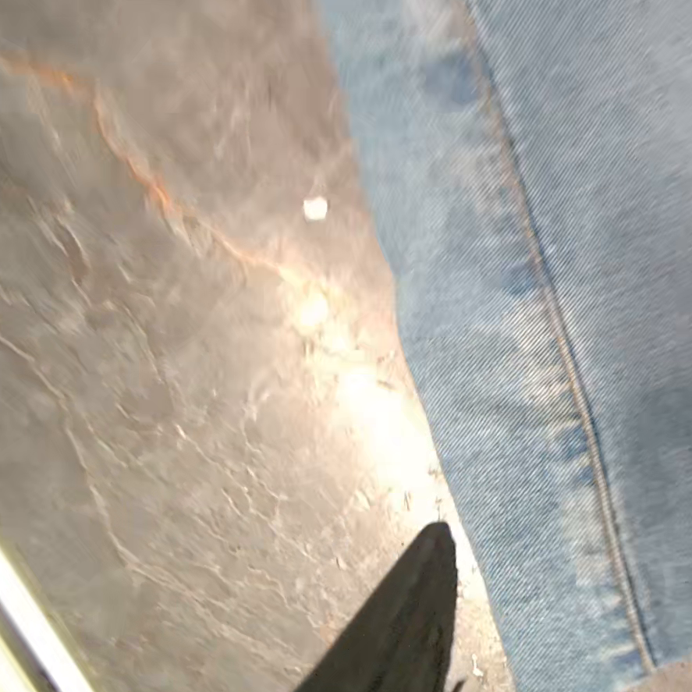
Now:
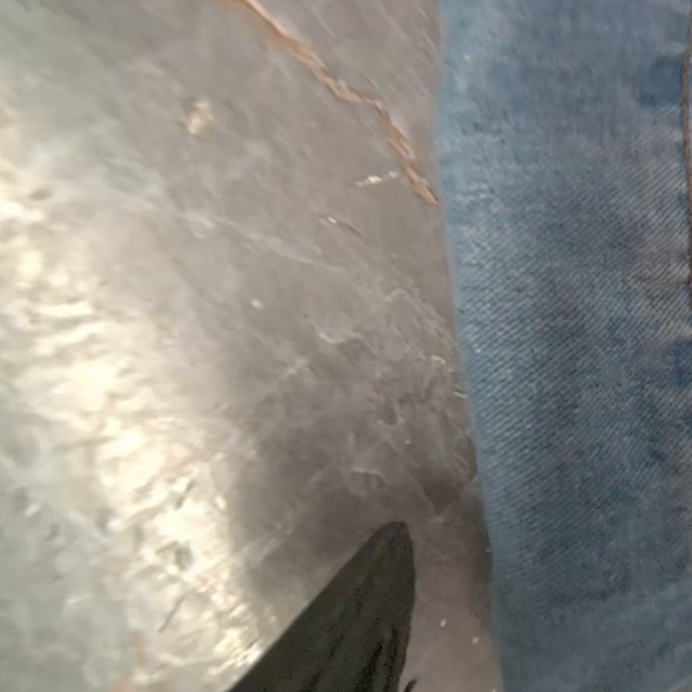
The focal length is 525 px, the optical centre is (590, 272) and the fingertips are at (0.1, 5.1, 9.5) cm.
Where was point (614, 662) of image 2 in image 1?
[547, 655]
